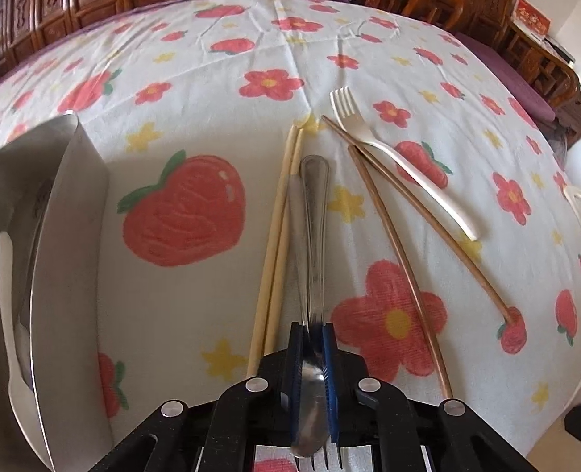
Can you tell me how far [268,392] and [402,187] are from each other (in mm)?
151

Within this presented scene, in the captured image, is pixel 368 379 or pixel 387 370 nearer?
pixel 368 379

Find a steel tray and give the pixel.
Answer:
(68, 246)

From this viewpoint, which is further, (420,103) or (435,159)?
(420,103)

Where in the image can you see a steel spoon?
[311, 389]

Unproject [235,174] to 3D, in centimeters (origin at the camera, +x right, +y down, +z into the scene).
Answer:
(-3.4, -3.8, 16.6)

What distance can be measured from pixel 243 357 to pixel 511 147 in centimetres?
34.1

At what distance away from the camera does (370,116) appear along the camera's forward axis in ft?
0.68

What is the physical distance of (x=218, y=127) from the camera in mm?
184

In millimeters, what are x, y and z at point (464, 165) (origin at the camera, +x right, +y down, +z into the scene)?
(148, -65, 198)

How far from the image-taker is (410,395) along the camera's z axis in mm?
116

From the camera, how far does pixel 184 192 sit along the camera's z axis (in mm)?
158

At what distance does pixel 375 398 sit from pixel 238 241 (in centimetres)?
10.6

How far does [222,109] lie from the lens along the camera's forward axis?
0.19m

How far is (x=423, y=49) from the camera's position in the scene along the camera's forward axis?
317mm

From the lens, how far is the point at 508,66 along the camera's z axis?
0.70 metres

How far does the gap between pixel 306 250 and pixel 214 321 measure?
0.06 metres

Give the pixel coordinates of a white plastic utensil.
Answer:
[9, 317]

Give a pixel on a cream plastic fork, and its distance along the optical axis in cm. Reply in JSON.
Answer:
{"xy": [396, 157], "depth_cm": 18.0}

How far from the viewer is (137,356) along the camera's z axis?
114 mm

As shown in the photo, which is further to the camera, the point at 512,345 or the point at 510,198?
the point at 510,198

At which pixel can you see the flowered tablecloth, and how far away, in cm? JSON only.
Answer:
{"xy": [188, 108], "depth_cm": 19.4}

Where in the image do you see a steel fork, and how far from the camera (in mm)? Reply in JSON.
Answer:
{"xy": [315, 210], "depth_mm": 157}
